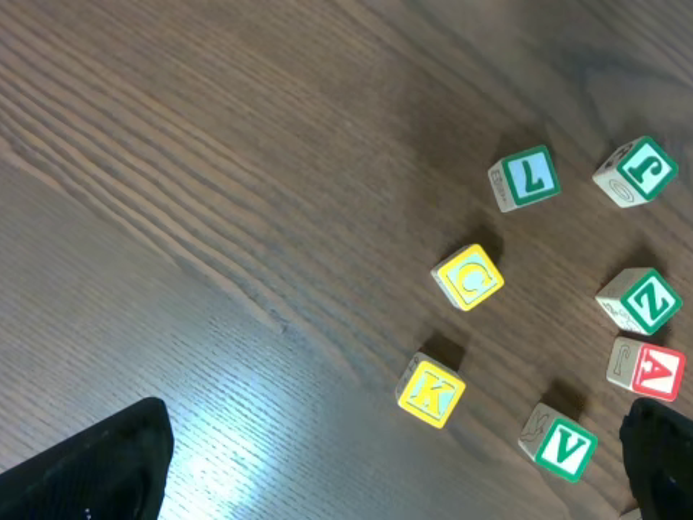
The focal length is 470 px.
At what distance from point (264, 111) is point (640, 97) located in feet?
0.83

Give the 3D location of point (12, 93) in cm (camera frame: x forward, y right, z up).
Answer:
(31.5, -20.8, 10.5)

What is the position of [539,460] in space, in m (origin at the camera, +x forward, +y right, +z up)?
(0.263, 0.113, -0.117)

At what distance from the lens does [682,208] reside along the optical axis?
29.5 cm

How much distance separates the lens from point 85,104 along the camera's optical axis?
0.31 metres

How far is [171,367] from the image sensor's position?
0.30m

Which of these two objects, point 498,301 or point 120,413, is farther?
point 498,301

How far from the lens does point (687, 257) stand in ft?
0.96

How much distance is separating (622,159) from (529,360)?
0.14 meters

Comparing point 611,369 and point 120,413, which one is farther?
point 611,369

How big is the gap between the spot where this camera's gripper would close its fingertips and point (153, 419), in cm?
4.5

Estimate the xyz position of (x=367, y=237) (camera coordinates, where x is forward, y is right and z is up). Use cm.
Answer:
(30.2, 1.4, 1.4)

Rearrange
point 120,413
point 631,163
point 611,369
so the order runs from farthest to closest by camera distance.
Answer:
point 611,369
point 631,163
point 120,413

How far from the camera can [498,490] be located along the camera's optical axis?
293 millimetres

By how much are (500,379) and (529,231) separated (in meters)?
0.10

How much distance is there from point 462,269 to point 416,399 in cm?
8.0

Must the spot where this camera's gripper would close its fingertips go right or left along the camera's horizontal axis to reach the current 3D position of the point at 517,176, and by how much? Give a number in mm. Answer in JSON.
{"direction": "right", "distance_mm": 93}

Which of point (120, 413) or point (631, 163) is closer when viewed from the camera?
point (120, 413)

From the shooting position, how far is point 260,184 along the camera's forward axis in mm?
306

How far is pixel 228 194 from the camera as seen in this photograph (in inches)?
12.07

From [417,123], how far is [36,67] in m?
0.24

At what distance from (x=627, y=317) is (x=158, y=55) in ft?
1.11

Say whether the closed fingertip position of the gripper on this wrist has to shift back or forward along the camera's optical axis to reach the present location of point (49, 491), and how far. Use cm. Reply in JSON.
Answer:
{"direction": "back", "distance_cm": 2.9}

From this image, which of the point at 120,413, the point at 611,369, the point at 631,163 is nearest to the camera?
the point at 120,413

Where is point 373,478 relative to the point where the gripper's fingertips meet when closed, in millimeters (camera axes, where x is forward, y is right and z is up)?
(201, 9, -105)

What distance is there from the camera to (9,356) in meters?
0.31

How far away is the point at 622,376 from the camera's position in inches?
10.76
